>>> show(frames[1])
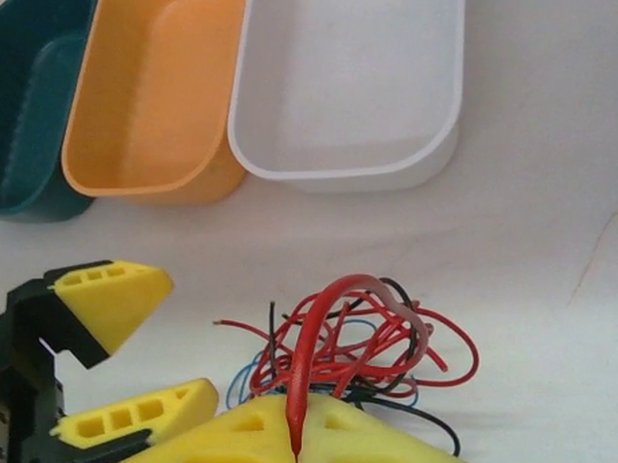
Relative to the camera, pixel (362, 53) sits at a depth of 17.0 inches.
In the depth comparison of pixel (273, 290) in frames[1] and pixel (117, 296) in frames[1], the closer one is pixel (117, 296) in frames[1].
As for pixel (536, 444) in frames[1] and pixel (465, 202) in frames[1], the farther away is pixel (465, 202) in frames[1].
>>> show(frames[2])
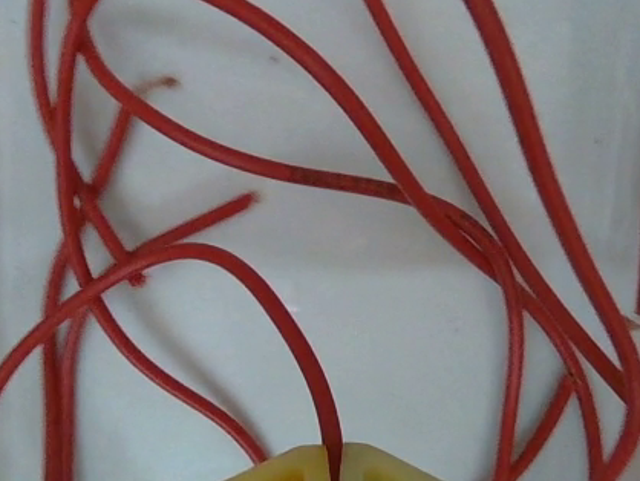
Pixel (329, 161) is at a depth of 4.9 inches.
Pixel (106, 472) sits 5.4 inches from the camera.
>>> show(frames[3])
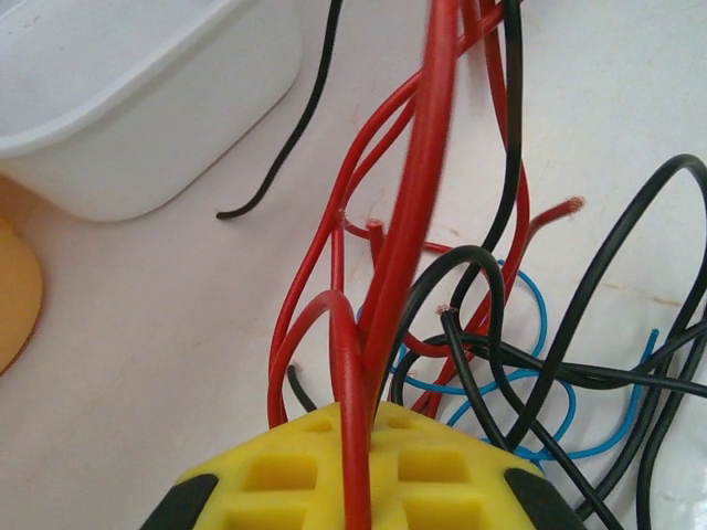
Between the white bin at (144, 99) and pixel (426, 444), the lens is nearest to pixel (426, 444).
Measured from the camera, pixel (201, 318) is 6.7 inches away.
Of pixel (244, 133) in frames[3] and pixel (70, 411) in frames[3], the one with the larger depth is pixel (244, 133) in frames[3].
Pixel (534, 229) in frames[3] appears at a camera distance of 6.4 inches.
